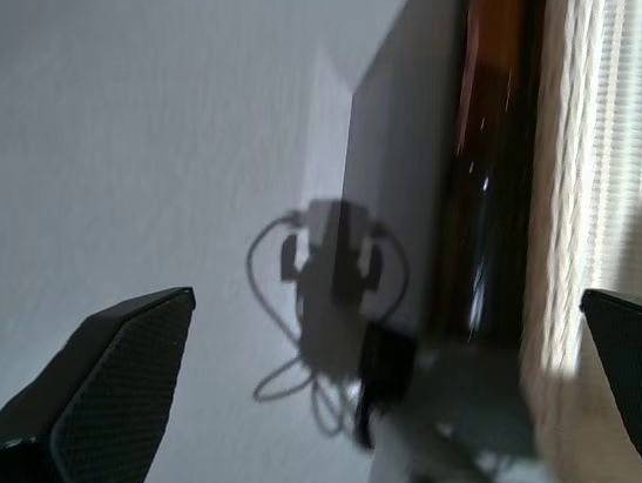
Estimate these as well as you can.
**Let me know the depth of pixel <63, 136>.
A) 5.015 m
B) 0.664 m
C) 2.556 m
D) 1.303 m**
B

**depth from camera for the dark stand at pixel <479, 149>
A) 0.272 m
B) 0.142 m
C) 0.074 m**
A

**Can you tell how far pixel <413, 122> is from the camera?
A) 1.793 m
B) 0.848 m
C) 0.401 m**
C

